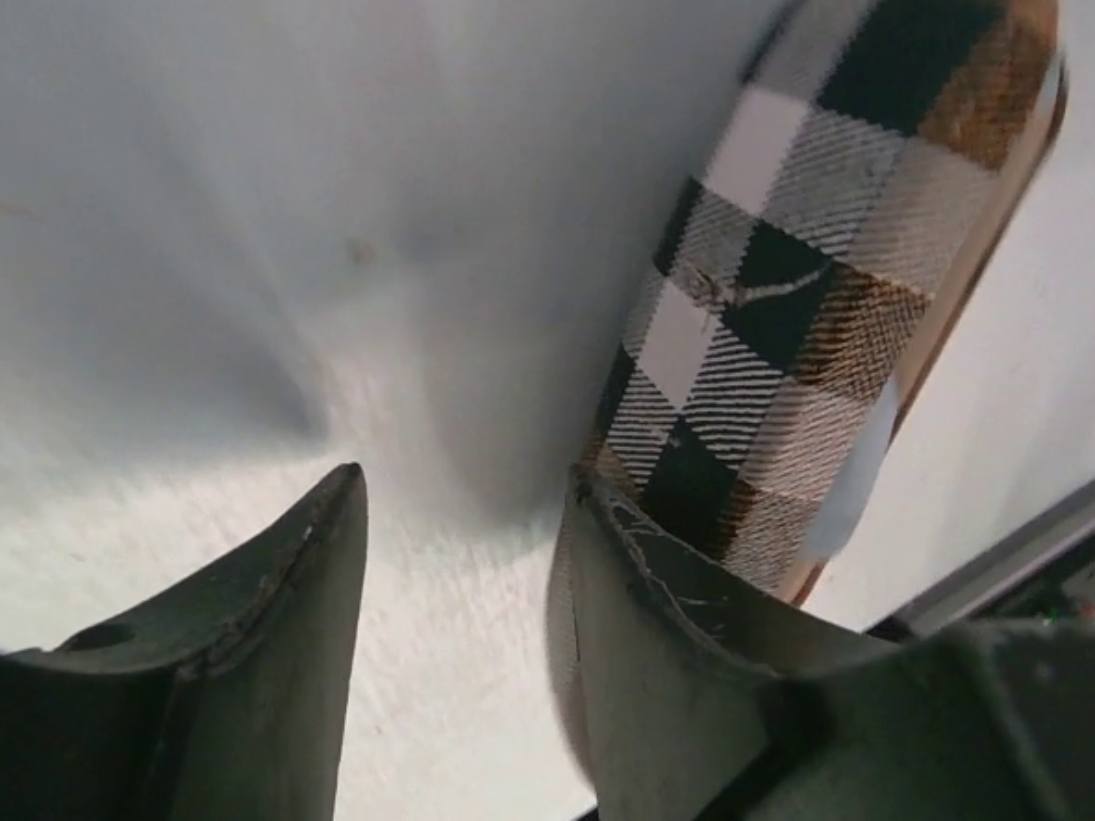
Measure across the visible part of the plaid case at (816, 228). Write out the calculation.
True size ≈ 4.3 cm
Edge pixels: (707, 169), (933, 292)
Apparent size = √((933 − 707)² + (292 − 169)²) = 257 px
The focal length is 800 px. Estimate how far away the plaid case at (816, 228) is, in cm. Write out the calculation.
Depth = focal length × true size / apparent size = 800 × 4.3 / 257 = 13.4 cm
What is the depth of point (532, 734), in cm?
25.0
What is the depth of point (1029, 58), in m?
0.119
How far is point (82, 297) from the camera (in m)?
0.120
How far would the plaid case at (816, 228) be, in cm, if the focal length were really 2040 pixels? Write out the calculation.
Depth = focal length × true size / apparent size = 2040 × 4.3 / 257 = 34.1 cm
